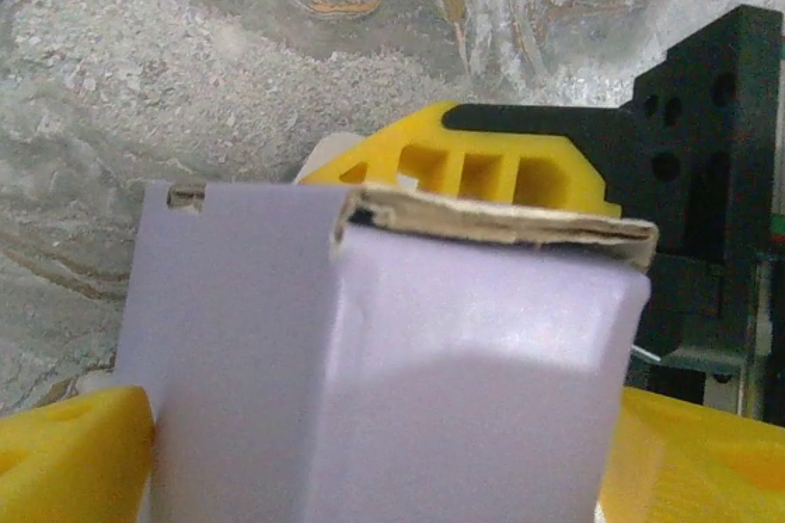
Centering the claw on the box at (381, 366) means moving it 0.1cm right and 3.3cm up.
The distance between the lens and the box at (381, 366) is 5.6cm.
